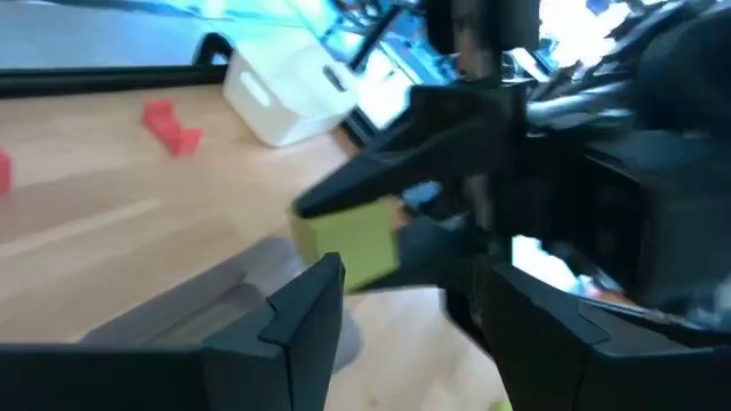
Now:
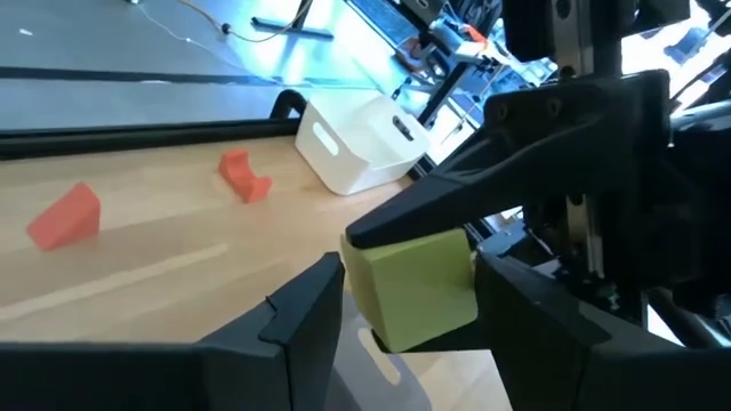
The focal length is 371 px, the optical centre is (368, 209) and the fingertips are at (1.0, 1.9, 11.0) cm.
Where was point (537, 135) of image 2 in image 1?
[439, 123]
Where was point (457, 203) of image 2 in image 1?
[384, 180]
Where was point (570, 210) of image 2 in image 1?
[465, 179]
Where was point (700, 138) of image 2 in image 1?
[549, 134]
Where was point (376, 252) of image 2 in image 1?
[320, 222]
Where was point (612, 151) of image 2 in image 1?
[491, 144]
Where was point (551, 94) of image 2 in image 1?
[450, 97]
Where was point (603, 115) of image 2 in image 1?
[485, 117]
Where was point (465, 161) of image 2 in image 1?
[389, 143]
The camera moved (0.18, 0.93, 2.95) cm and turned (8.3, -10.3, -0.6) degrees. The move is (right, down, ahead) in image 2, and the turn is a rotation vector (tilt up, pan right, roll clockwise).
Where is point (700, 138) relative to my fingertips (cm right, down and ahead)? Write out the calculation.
Same point in image 1: (549, 134)
Lens distortion: small
Corrected for the turn = (549, 134) rotated by (-8.3, 10.3, 0.6) degrees = (636, 186)
Parallax in x = 636 − 700 = -64 px
Pixels from centre = 636 − 368 = 268 px
Depth = (focal length × move right − pixels from centre × move ahead) / parallax = (371 × 0.18 − 268 × 2.95) / (-64) = (66.78 − 790.6) / (-64) = -723.82 / (-64) = 11.3 cm
Right of the camera ≈ 10.3 cm
Down from the camera ≈ -2.2 cm
From the fingertips = (right, down, depth) − fingertips = (10.3, -2.2, 11.3) − (1.0, 1.9, 11.0) = (9.3, -4.1, 0.3) cm
If I closed now, would that point be between the fingertips? no
